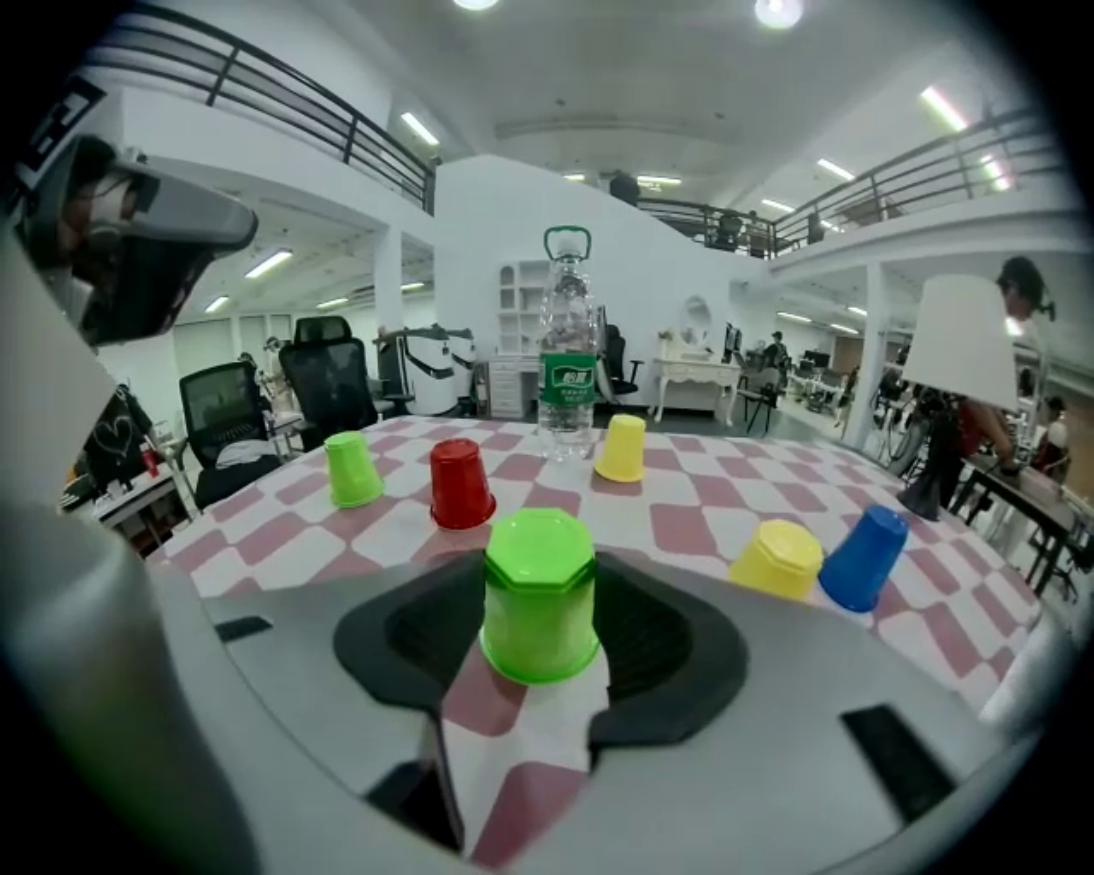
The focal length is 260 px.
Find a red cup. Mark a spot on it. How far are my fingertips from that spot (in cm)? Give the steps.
Where the fingertips would meet: at (525, 551), depth ≈ 10.7 cm
Red cup: at (458, 481), depth ≈ 23.8 cm
Forward = object depth - fingertip depth = 23.8 - 10.7 = 13.1 cm
Right of the fingertips ≈ -7.1 cm
Down from the fingertips ≈ -0.4 cm
Distance = √(forward² + right² + down²) = √(13.1² + (-7.1)² + (-0.4)²) = 14.9 cm
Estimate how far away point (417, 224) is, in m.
2.648
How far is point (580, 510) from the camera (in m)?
0.284
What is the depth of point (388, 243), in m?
2.325
